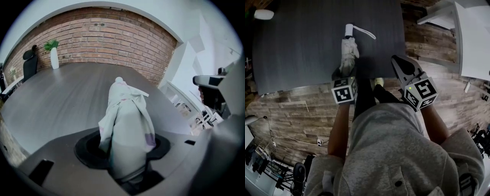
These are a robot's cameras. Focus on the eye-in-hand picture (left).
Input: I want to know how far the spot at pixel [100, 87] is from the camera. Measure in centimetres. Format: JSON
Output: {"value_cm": 21.8}
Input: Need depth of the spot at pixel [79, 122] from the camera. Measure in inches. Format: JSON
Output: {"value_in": 4.1}
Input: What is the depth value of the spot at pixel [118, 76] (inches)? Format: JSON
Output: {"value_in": 13.6}
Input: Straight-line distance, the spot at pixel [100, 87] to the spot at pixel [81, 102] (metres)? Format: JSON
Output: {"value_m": 0.099}
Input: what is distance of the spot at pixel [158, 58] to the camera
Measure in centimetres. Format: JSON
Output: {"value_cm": 66.5}
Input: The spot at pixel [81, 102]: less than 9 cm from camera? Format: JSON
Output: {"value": false}
